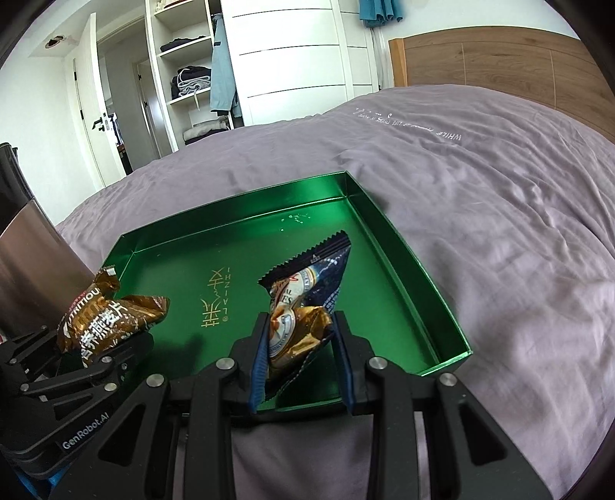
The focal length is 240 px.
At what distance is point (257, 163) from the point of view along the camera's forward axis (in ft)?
1.28

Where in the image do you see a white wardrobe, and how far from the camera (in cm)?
[284,57], 103.1 cm

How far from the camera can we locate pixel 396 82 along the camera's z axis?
3.407 ft

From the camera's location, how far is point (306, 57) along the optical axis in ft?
3.46

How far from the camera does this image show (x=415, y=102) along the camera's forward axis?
1.796 feet

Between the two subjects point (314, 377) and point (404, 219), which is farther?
point (404, 219)

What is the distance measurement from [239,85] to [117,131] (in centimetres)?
259.2

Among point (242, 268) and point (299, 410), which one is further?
point (242, 268)

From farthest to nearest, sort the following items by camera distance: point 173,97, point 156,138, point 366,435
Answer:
point 156,138
point 173,97
point 366,435

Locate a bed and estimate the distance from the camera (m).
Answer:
(480,215), 0.184 m

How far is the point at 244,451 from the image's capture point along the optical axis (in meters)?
0.09

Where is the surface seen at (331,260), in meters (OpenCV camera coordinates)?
(0.014, 0.001, 0.106)

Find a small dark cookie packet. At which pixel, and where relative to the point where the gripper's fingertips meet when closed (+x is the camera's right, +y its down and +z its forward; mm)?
(307, 291), offset (2, -22, -28)

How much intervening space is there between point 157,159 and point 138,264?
3.37m

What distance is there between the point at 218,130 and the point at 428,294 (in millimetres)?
1619

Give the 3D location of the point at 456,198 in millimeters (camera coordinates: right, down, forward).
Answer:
(179, -69, 224)

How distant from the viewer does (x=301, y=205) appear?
0.27 meters

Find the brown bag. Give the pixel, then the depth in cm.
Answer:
(111,312), 11.3 cm

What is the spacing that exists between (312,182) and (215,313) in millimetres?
169

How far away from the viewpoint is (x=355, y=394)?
0.07m

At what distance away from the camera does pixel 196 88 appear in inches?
42.92
